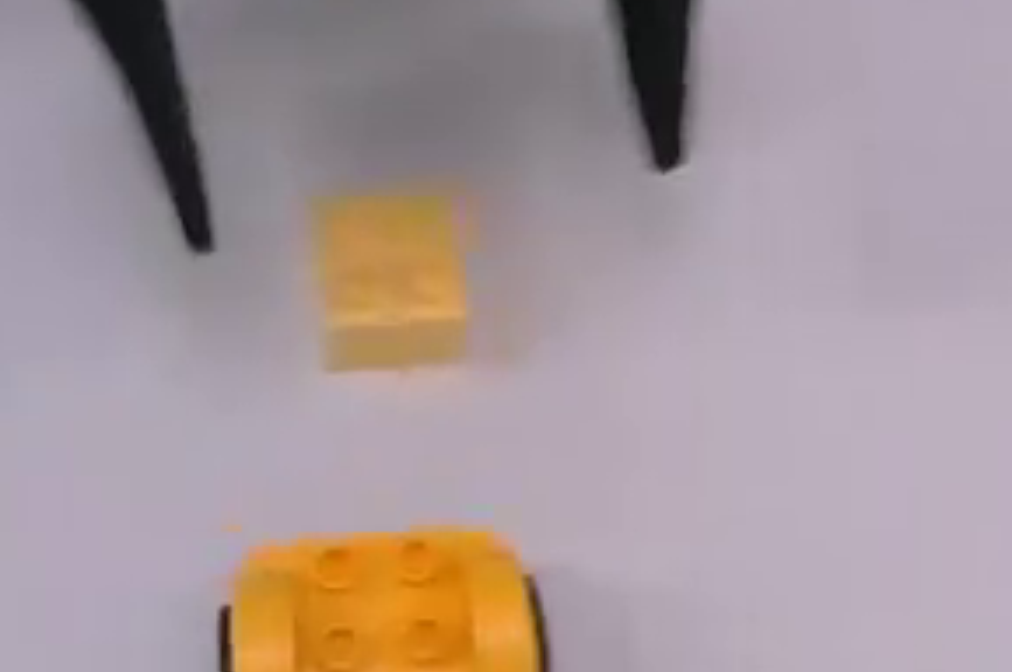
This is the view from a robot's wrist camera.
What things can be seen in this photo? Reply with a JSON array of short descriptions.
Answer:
["yellow block", "orange-yellow toy piece with studs and dark wheels", "two black gripper fingers", "pale surface"]
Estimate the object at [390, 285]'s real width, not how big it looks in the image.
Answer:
roughly 3.3 cm
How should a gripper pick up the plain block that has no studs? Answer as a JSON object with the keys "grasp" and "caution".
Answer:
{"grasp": "Centre the fingers over the block, lower them and close on two opposite sides", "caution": "Avoid bumping the toy piece nearby"}
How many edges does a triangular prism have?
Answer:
A triangular prism has nine edges.
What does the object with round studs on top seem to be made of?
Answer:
Hard plastic
